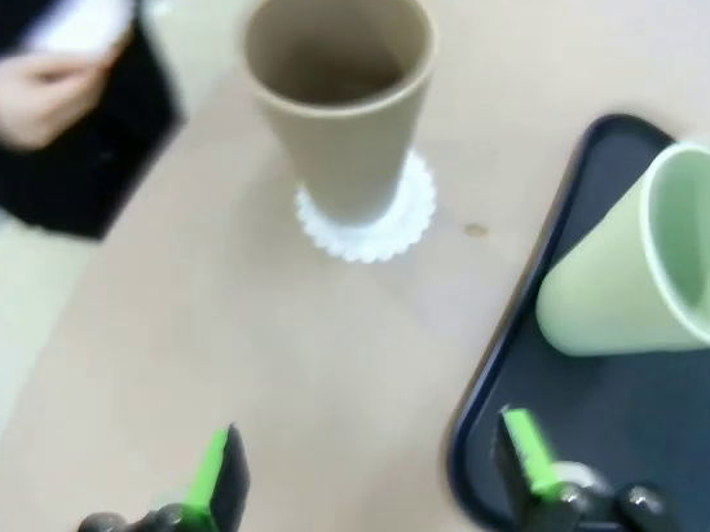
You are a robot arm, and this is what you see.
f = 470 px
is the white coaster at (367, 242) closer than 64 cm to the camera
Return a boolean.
True
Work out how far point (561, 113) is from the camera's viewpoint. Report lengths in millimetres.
342 mm.
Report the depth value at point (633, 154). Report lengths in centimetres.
33.0 cm.
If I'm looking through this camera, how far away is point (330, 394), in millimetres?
294 mm.
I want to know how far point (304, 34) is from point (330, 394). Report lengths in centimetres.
21.2 cm.
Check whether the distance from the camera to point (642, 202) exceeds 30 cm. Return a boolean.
False
